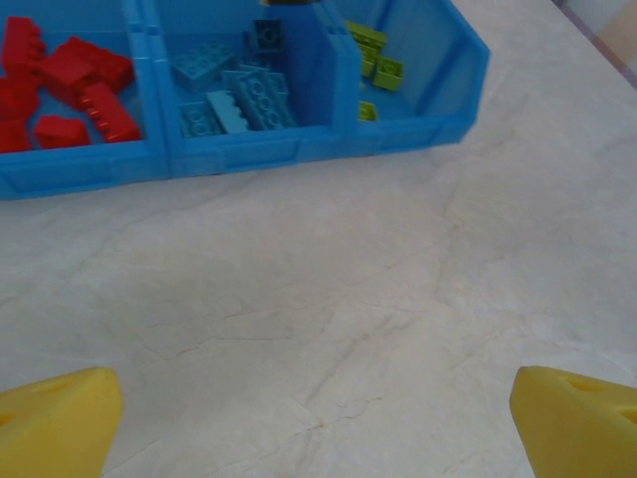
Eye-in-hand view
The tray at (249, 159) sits 34.0cm from the camera.
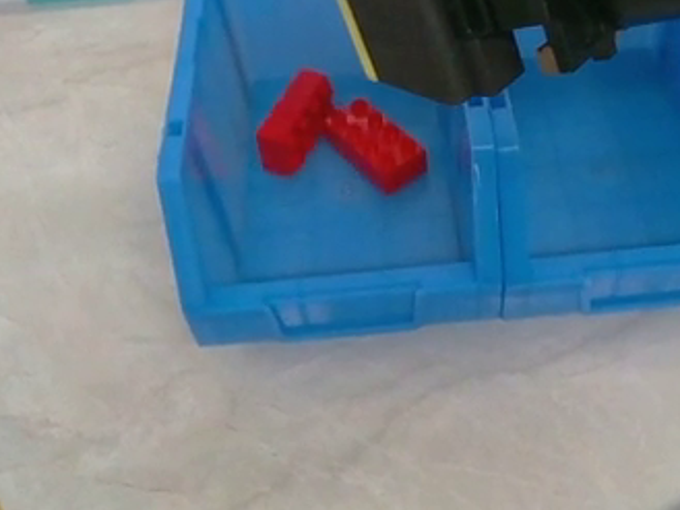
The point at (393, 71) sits 27.5cm from the camera.
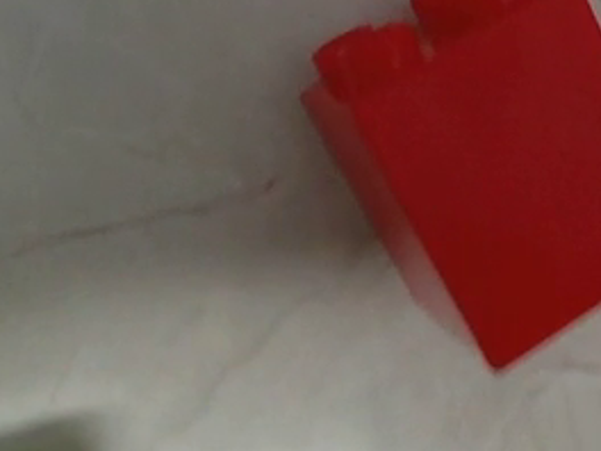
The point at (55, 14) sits 12.2cm from the camera.
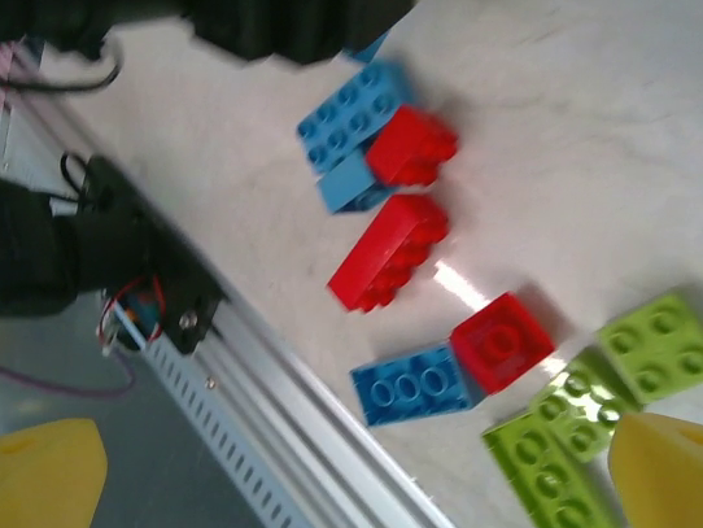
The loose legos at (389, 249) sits 24.0cm from the camera.
